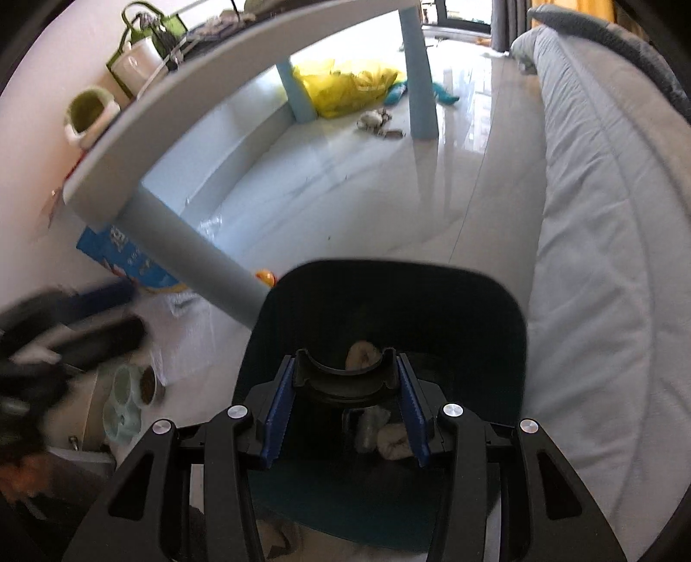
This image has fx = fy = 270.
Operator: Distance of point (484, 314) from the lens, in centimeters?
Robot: About 21.0 cm
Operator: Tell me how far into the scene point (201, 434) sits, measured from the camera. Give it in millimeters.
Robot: About 64 mm
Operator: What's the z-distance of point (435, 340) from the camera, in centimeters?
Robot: About 36.3 cm
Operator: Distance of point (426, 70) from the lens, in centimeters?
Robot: About 46.8 cm
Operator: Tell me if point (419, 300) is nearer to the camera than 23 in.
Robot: Yes
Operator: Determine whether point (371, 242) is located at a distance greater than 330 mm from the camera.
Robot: Yes
